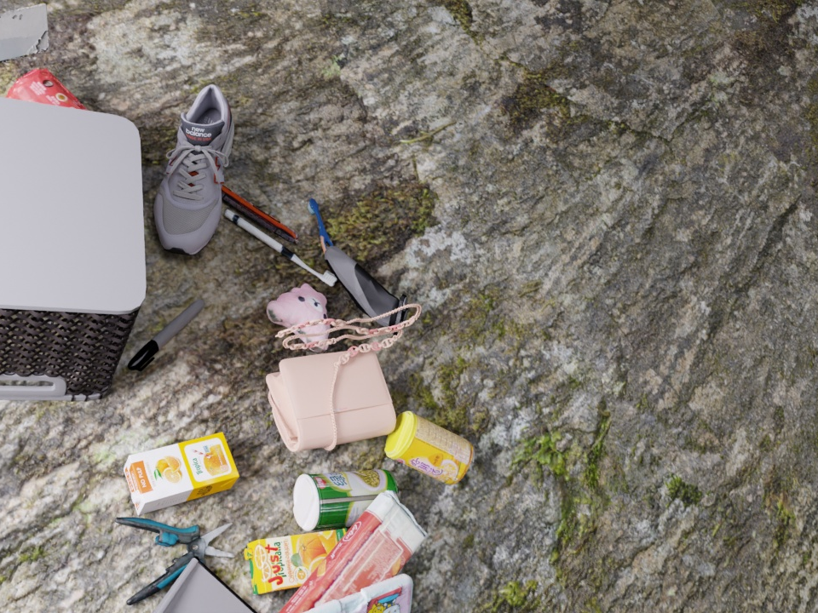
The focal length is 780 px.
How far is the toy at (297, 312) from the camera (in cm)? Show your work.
Edges: (266, 312), (326, 312)
Physical size across the view ≈ 8.1 cm
Size in the image = 326 - 266 = 60 px
Distance = focal length · physical size / size in the image = 780 · 8.1 / 60 = 105.3 cm
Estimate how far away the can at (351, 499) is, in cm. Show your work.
Edges: (292, 498), (397, 490)
Physical size across the view ≈ 13.0 cm
Size in the image = √((397 - 292)² + (498 - 490)²) = 105 px
Distance = focal length · physical size / size in the image = 780 · 13.0 / 105 = 96.6 cm
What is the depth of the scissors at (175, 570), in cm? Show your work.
Edges: (119, 523), (230, 523)
Physical size across the view ≈ 12.5 cm
Size in the image = 230 - 119 = 111 px
Distance = focal length · physical size / size in the image = 780 · 12.5 / 111 = 87.8 cm
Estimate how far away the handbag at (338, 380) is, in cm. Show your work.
Edges: (420, 305), (290, 450)
Physical size across the view ≈ 23.9 cm
Size in the image = √((420 - 290)² + (450 - 305)²) = 195 px
Distance = focal length · physical size / size in the image = 780 · 23.9 / 195 = 95.6 cm
